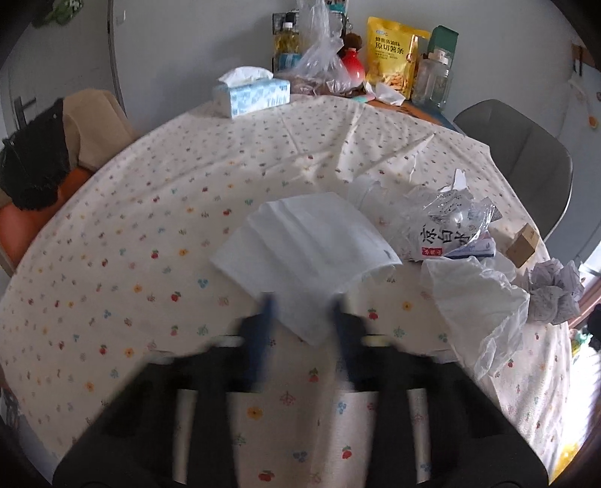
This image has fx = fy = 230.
<question>Which is the far one, pixel (366, 418) or pixel (151, 366)?</question>
<answer>pixel (366, 418)</answer>
<question>Find the depth of pixel (174, 189). Use m. Just the number.</question>
<answer>0.215</answer>
<question>What depth does the camera see pixel (412, 224) at? Use m. Just the number.</question>
<answer>0.139</answer>
<question>nearer the camera? pixel (428, 273) or pixel (272, 431)</question>
<answer>pixel (272, 431)</answer>
